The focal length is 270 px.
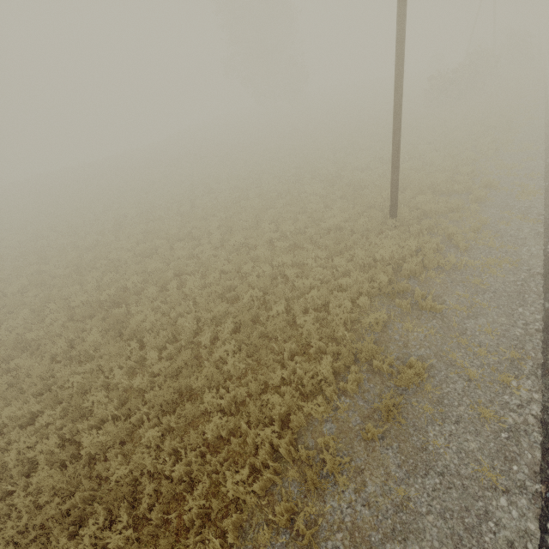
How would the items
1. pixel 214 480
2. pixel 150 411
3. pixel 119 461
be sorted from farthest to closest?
pixel 150 411 > pixel 119 461 > pixel 214 480

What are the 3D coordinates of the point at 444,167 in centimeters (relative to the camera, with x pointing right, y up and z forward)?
(836, 525, 1348)

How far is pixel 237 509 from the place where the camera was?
4.91m

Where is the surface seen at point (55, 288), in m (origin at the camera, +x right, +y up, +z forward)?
(-9.82, -0.63, 12.30)

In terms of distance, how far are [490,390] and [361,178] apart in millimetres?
11275

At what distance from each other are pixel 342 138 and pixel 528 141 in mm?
11947

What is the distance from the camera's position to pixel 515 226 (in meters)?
9.28

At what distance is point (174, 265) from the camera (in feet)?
36.5

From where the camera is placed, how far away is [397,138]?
9.16 meters

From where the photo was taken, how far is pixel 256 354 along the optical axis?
754 cm

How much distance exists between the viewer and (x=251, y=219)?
13.4m

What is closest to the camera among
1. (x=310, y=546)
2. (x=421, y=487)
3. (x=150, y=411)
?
(x=310, y=546)

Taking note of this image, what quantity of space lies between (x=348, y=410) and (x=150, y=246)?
38.3ft

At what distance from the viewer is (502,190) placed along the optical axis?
11.3m

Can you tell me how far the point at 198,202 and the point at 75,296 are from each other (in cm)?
828

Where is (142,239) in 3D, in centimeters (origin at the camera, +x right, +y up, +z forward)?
(-694, 183, 1448)

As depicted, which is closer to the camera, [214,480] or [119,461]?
[214,480]

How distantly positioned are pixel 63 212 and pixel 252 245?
63.0 feet

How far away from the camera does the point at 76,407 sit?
6906 mm

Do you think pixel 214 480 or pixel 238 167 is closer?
pixel 214 480

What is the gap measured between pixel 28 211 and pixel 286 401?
30.9 meters

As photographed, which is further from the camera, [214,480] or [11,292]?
[11,292]
